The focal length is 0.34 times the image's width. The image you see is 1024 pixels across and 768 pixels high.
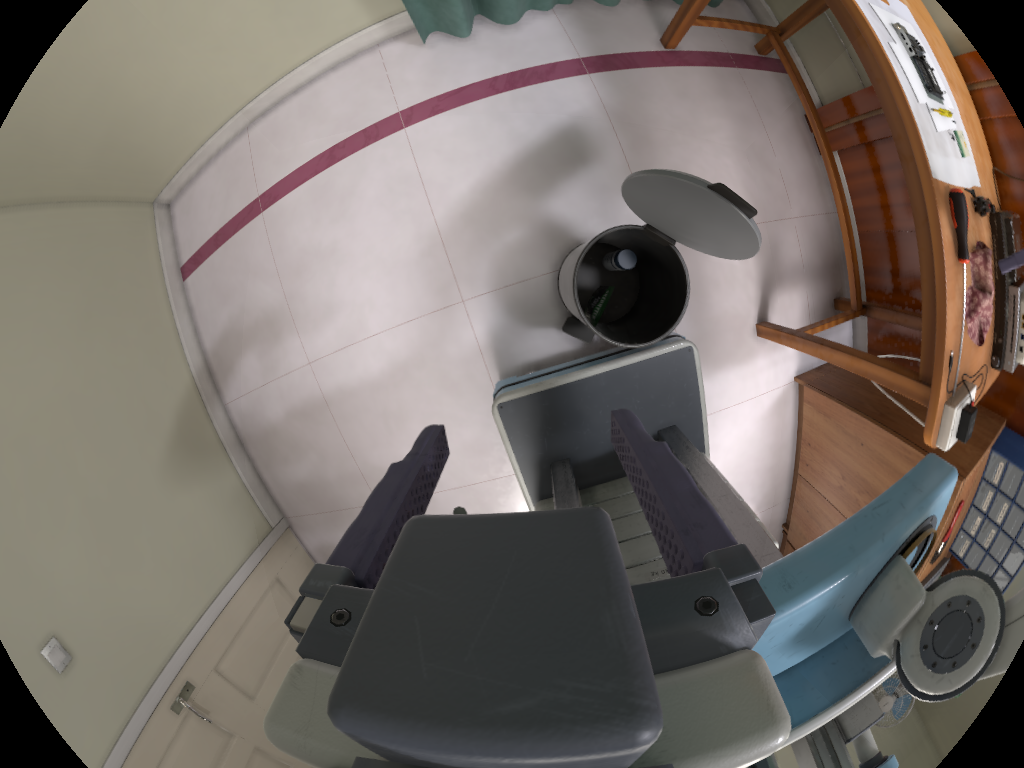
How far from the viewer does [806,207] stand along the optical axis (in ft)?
2.65

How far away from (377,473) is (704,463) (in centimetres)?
107.7

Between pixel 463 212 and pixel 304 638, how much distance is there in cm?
102.9

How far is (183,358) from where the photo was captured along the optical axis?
97.2cm

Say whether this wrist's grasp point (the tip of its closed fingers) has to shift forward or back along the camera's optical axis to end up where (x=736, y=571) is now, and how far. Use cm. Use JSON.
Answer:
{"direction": "back", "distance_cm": 10.9}

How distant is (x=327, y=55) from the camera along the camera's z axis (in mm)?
658

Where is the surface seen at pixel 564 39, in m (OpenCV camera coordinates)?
(0.169, -1.106, 0.702)

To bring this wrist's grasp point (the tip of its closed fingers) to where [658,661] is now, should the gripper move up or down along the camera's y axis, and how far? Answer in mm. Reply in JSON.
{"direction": "down", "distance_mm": 18}

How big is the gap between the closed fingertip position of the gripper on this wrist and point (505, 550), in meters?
0.13

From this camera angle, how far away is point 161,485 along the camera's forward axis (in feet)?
2.42

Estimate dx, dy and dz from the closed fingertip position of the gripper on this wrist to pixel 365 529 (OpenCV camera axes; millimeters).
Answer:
(-52, 20, -76)

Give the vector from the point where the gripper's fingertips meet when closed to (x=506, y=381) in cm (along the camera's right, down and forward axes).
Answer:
(-2.4, -3.1, 81.6)

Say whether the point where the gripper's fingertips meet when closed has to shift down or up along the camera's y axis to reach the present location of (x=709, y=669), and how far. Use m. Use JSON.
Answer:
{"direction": "down", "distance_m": 0.019}

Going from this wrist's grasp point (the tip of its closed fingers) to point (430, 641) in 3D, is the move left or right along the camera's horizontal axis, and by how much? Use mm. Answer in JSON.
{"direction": "left", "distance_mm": 16}

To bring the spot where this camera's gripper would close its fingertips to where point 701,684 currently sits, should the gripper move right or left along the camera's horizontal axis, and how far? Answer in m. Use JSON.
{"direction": "right", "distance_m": 0.019}

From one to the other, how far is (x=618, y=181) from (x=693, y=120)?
0.38 meters

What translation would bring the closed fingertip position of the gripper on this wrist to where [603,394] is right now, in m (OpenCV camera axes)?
(0.217, 0.002, 0.662)

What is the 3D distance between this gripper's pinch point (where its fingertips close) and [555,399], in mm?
678

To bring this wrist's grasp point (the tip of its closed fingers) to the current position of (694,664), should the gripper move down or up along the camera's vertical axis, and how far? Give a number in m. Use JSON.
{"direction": "down", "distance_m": 0.019}

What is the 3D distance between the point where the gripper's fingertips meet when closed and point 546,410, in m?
0.69
